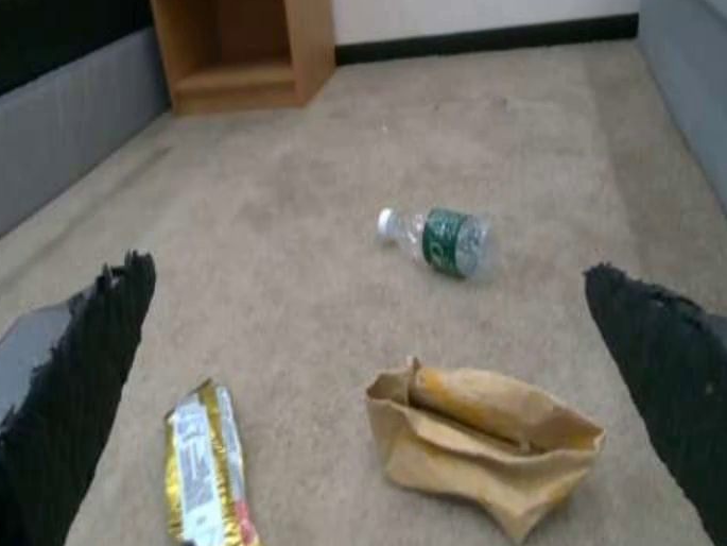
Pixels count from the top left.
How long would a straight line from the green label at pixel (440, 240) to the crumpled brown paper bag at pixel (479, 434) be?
roughly 0.268 m
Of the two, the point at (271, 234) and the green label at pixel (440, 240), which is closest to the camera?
the green label at pixel (440, 240)
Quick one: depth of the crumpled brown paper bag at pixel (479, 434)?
roughly 0.448 m
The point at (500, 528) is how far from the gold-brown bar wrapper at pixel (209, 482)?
roughly 0.253 m
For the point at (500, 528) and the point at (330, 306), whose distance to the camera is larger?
the point at (330, 306)
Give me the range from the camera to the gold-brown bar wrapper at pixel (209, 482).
roughly 0.458 m
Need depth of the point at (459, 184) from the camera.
roughly 0.904 m
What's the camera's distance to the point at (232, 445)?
roughly 0.499 m
